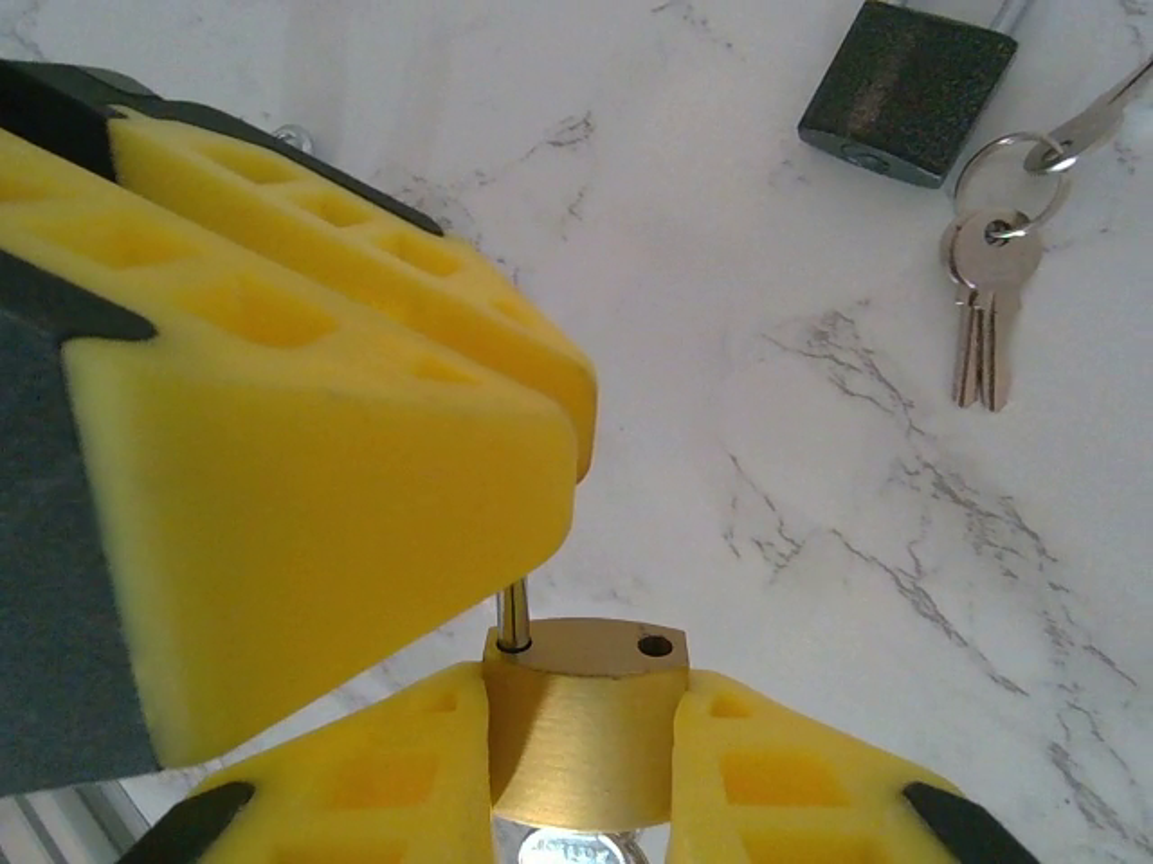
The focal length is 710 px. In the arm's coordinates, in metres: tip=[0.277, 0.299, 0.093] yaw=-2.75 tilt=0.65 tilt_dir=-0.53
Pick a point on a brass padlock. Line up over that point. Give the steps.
Brass padlock: at (579, 704)
Spot straight below the gripper: (580, 711)
Gap right in the image: about 0.005 m
Gap up in the image: about 0.004 m
Image right, in the arm's axes = (cos(yaw), sin(yaw)) = (cos(-2.75), sin(-2.75)) = (-0.924, -0.382)
Image up, in the arm's axes = (-sin(yaw), cos(yaw)) = (0.382, -0.924)
Move = gap right * image right + gap up * image up = 0.005 * (-0.924, -0.382) + 0.004 * (0.382, -0.924) = (-0.003, -0.006) m
Target = tip + move = (0.277, 0.299) + (-0.003, -0.006) = (0.274, 0.293) m
Length of the move = sqrt((-0.003)^2 + (-0.006)^2) = 0.007 m
Lined up before the move (within 0.02 m)? 0.007 < 0.02, so yes
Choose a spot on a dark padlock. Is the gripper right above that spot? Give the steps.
Dark padlock: at (907, 90)
Spot straight below the gripper: (580, 711)
Gap right in the image: about 0.042 m
Gap up in the image: about 0.107 m
Image right, in the arm's axes = (cos(yaw), sin(yaw)) = (cos(-2.75), sin(-2.75)) = (-0.924, -0.382)
Image up, in the arm's axes = (-sin(yaw), cos(yaw)) = (0.382, -0.924)
Move = gap right * image right + gap up * image up = 0.042 * (-0.924, -0.382) + 0.107 * (0.382, -0.924) = (0.002, -0.115) m
Target = tip + move = (0.277, 0.299) + (0.002, -0.115) = (0.279, 0.184) m
Length of the move = sqrt(0.002^2 + (-0.115)^2) = 0.115 m
Lined up (within 0.02 m)? 0.115 >= 0.02, so no
